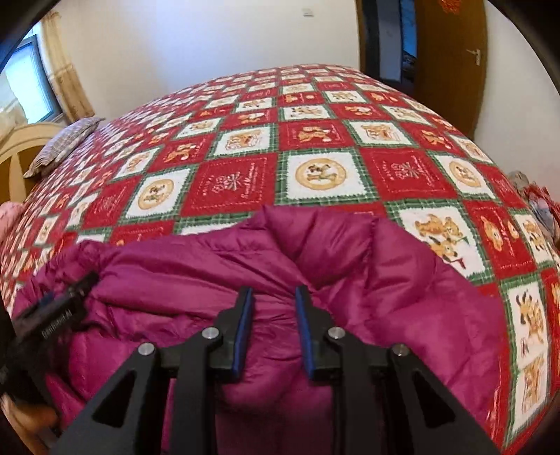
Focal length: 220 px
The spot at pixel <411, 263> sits 10.1 centimetres from the camera.
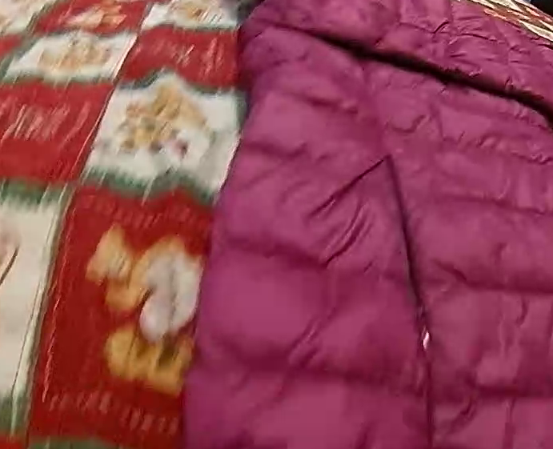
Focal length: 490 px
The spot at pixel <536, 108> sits 30.4 centimetres from the camera.
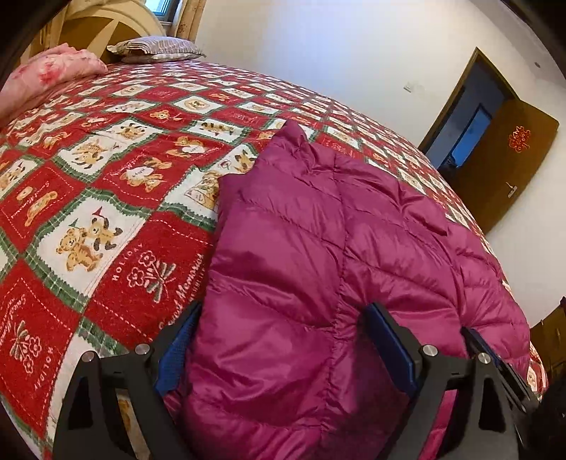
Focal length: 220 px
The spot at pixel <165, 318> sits 9.9 centimetres from the camera.
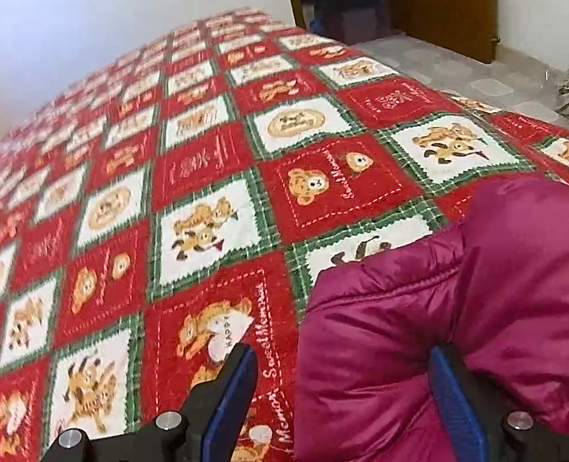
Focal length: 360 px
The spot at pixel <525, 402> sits 7.2 centimetres from the camera.
